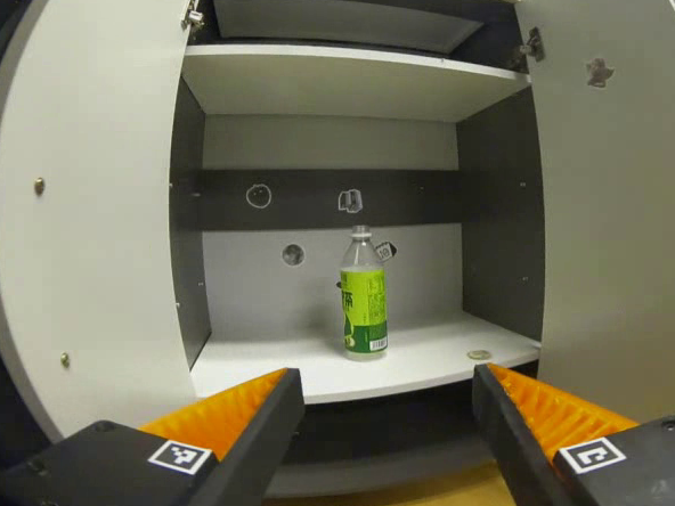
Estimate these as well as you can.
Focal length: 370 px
distance from the surface at (x=420, y=294) to the surface at (x=643, y=129) is roughly 52.0 cm
The direct distance between the surface at (x=452, y=2) and the surface at (x=632, y=71) works out to 32.6 cm.
The distance from the camera to the surface at (x=120, y=62) comes out to 19.4 cm.
From the viewpoint of this photo, the surface at (x=452, y=2) is 41.9 cm away.
The direct distance between the surface at (x=120, y=62) and the surface at (x=373, y=45) works out to 56.2 cm.
Of the surface at (x=643, y=129) and the surface at (x=631, y=332), nearest the camera position is the surface at (x=643, y=129).
